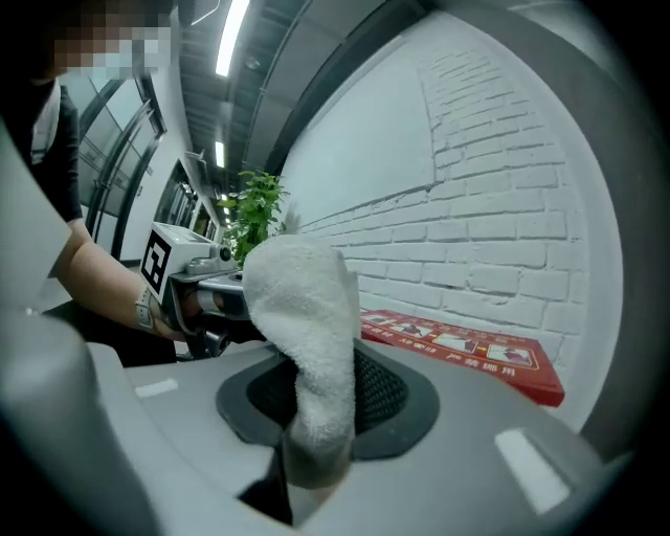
What's the 3D distance point (231, 131) to point (434, 339)?
Answer: Around 454.1 centimeters
Distance from point (194, 298) to point (268, 170)?
Answer: Around 452.4 centimeters
Point (194, 298) is how far from the camera?
Answer: Around 11.8 centimeters
Point (231, 131) vs point (434, 339): how much deeper into the scene is the first?
Answer: Around 232.8 centimeters
